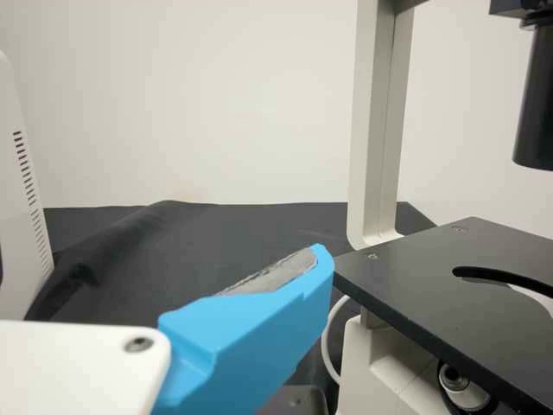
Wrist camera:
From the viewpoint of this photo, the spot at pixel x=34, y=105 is 1203 mm away.
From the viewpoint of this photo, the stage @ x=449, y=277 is 253 mm away.
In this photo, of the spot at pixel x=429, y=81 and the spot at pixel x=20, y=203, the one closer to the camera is the spot at pixel x=20, y=203.
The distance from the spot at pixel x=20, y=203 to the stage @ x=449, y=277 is 565 mm.
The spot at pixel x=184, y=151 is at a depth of 1219 mm.
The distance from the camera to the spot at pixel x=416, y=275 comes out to 256 mm.
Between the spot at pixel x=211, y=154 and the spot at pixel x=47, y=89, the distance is 535 mm.
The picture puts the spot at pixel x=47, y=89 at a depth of 1180 mm.
